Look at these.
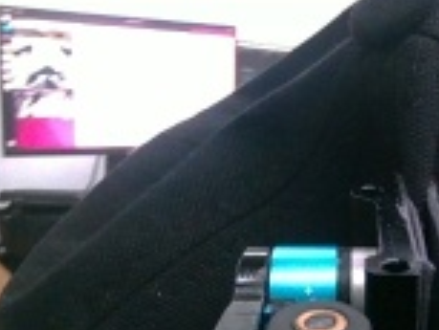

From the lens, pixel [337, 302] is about 0.08 m away.
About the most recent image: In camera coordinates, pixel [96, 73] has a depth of 1.75 m.
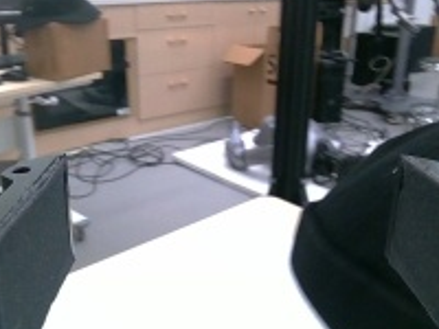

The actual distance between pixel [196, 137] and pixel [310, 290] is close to 2.90 m.
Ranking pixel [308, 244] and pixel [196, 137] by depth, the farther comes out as pixel [196, 137].
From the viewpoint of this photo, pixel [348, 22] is 3.91 m away.
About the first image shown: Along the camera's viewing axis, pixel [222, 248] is 0.12 m out.
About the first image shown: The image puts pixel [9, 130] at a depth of 1.71 m.
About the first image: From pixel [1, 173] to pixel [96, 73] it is 1.52 m.
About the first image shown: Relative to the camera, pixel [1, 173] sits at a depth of 3.10 m.
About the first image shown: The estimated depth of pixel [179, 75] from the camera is 1.82 m.
